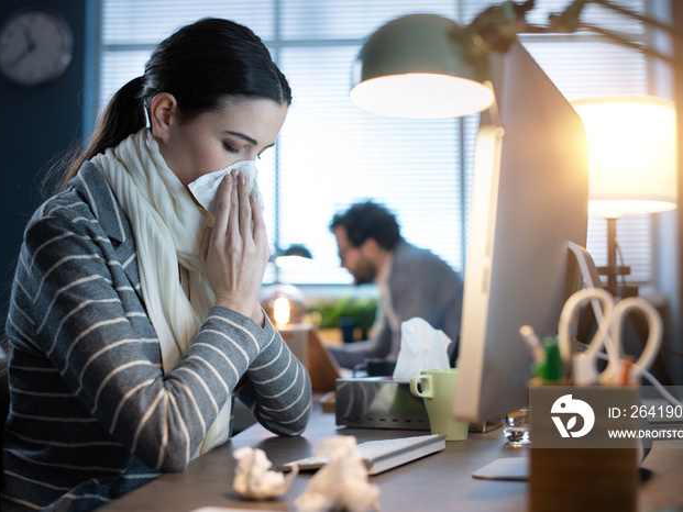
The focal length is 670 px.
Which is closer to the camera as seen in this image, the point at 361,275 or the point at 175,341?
the point at 175,341

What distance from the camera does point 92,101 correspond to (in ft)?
12.8

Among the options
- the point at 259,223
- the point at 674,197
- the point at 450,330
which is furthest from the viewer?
the point at 450,330

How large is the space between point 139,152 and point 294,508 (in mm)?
703

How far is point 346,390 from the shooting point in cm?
117

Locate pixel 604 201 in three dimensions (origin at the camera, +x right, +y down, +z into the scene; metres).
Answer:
(0.59, -0.12, 1.49)

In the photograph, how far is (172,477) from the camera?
0.80 meters

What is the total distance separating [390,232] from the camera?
3402mm

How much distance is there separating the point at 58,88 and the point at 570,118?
11.7 feet

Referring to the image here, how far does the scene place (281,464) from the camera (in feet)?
2.89

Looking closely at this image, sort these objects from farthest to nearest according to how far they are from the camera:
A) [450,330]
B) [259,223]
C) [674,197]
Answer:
[450,330], [674,197], [259,223]

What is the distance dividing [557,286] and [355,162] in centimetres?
353

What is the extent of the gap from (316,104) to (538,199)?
3756mm

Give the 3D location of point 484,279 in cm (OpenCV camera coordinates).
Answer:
(12, 2, 57)

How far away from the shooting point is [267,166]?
14.1ft

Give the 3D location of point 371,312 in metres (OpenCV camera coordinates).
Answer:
(0.19, 0.36, 4.23)

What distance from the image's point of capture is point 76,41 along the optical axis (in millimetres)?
3819

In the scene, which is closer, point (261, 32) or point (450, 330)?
point (450, 330)

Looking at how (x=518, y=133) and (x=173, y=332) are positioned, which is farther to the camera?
(x=173, y=332)

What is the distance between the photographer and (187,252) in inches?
43.5

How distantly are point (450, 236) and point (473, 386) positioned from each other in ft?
12.0

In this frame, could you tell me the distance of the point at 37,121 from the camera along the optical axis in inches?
148

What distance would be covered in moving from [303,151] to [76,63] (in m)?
1.40
